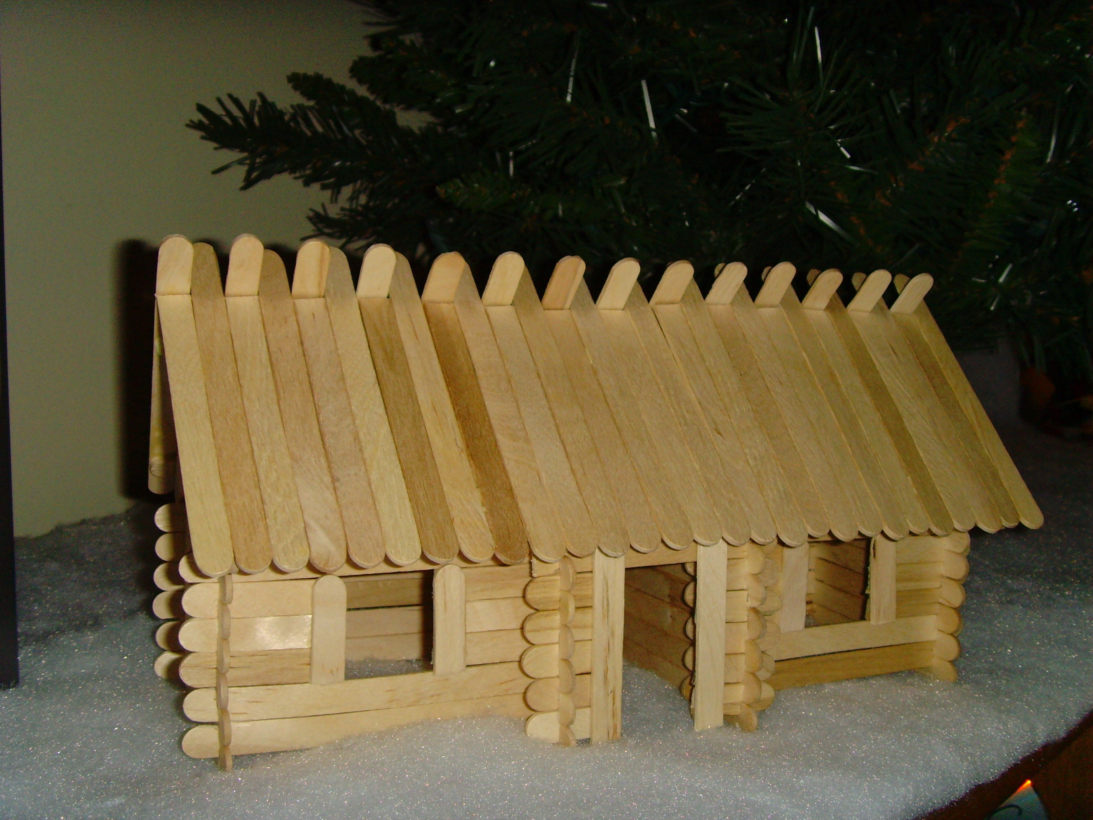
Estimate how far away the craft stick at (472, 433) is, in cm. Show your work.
Edges: (440, 303), (515, 563)
Physical size ≈ 7.8 cm
Size in the image = √((515 - 440)² + (563 - 303)²) = 271 px
Focal length ≈ 1230 px
Depth = focal length · physical size / size in the image = 1230 · 7.8 / 271 = 35.4 cm
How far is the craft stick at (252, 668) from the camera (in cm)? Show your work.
Edges: (178, 670), (310, 665)
Physical size ≈ 3.6 cm
Size in the image = √((310 - 178)² + (670 - 665)²) = 132 px
Depth = focal length · physical size / size in the image = 1230 · 3.6 / 132 = 33.5 cm
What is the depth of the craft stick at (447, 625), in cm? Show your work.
Edges: (448, 565), (448, 673)
Physical size ≈ 3.1 cm
Size in the image = 673 - 565 = 108 px
Depth = focal length · physical size / size in the image = 1230 · 3.1 / 108 = 35.3 cm
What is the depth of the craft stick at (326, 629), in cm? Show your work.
Edges: (330, 575), (326, 684)
Physical size ≈ 3.2 cm
Size in the image = √((330 - 326)² + (684 - 575)²) = 109 px
Depth = focal length · physical size / size in the image = 1230 · 3.2 / 109 = 36.1 cm
